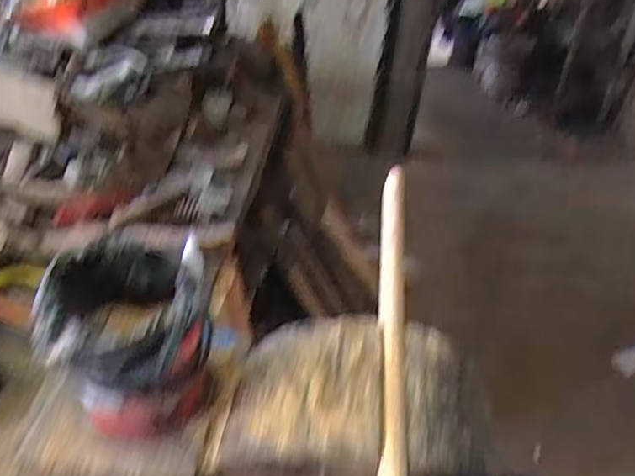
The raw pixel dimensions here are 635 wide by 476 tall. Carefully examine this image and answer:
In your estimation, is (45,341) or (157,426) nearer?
(45,341)

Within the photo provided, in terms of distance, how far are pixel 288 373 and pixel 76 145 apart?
79.5 centimetres

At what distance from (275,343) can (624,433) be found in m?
1.564

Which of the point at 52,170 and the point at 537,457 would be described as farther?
the point at 537,457

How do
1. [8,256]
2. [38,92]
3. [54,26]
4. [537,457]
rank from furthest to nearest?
1. [537,457]
2. [54,26]
3. [38,92]
4. [8,256]

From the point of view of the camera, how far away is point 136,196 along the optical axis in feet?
3.610

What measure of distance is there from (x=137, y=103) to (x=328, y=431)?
0.951 m

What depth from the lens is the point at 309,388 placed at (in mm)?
482

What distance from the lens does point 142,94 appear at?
3.993 ft

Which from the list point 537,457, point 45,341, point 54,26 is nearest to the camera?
point 45,341

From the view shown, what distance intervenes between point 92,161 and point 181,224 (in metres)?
0.223

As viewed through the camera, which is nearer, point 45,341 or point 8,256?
point 45,341

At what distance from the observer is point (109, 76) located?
3.788ft

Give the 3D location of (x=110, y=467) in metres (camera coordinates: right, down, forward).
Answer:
(-0.171, 0.189, 0.484)

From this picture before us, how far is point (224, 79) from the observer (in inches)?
53.70

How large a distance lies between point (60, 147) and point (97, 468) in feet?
2.519

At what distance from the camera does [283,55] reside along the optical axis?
1.751m

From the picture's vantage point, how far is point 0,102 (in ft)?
3.763

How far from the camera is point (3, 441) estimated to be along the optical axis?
64.6 cm

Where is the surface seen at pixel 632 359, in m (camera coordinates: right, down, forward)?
(1.143, 0.440, 2.100)

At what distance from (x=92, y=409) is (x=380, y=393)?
0.768 feet

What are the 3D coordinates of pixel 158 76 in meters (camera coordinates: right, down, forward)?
(-0.349, -0.354, 1.285)

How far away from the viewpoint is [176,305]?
1.532 feet
